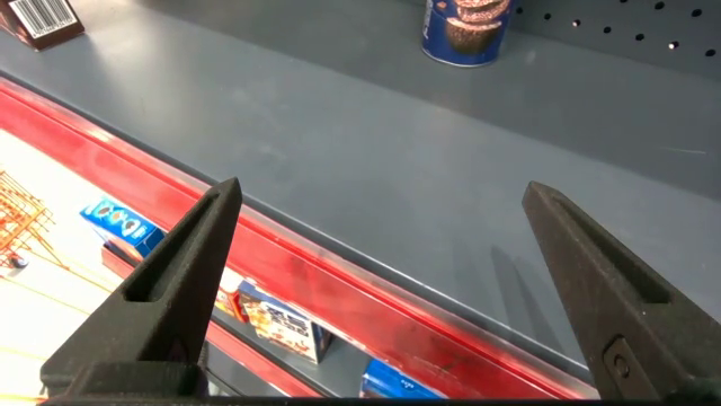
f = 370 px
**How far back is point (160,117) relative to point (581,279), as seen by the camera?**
~14 cm

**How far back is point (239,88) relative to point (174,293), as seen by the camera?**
~18 cm

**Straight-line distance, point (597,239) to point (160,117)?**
~24 cm

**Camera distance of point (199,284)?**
~9 cm

